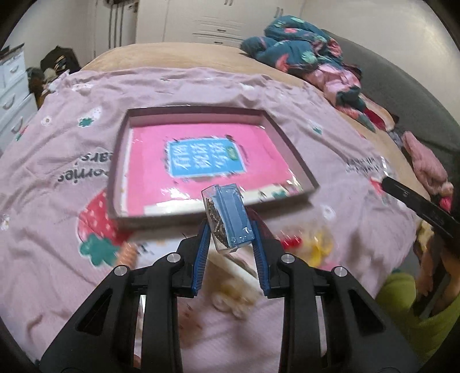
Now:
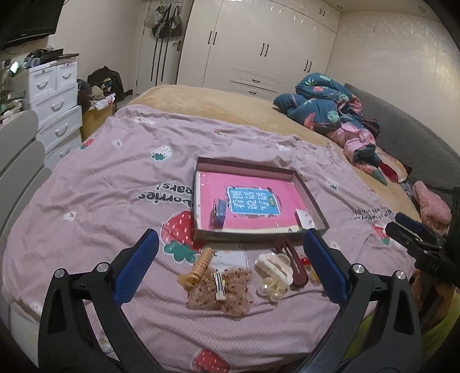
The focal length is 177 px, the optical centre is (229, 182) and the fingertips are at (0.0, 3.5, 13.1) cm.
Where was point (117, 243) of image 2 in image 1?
[36, 250]
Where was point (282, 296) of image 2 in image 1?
[251, 308]
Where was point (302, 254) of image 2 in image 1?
[281, 234]
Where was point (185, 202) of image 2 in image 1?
[108, 173]
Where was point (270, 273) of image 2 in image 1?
[231, 273]
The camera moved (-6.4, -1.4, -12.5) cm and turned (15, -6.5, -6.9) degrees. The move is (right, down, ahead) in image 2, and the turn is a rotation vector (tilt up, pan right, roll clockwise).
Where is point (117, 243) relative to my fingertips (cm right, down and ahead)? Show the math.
Same point in image 1: (36, 250)
Lens distortion: too large to triangulate
Depth ≈ 24.0 cm
Right of the camera ≈ -18.7 cm
Down from the camera ≈ 10.1 cm
Offset = (right, down, depth) - fingertips = (-18.7, 10.1, 24.0) - (0.0, 3.5, 13.1) = (-18.7, 6.6, 10.9) cm
Is that point where the fingertips would close? no
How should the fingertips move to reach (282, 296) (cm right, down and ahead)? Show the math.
Same point in image 1: (251, 308)
Lens distortion: noticeable, but triangulation still works here
Corrected for the turn = (251, 308) rotated by (-15, 6.5, 6.9) degrees = (258, 404)
Shift in y = 404 - 296 = 108 px
Pixels from centre = 404 - 182 = 222 px
Depth = (focal length * move down - pixels from centre * move ahead) / shift = (177 * (-1.4) - 222 * (-12.5)) / 108 = (-247.8 - (-2775)) / 108 = 2527.2 / 108 = 23.4 cm
Right of the camera ≈ 8.4 cm
Down from the camera ≈ 18.4 cm
Offset = (right, down, depth) - fingertips = (8.4, 18.4, 23.4) - (0.0, 3.5, 13.1) = (8.4, 14.9, 10.3) cm
Is that point where the fingertips would close? no
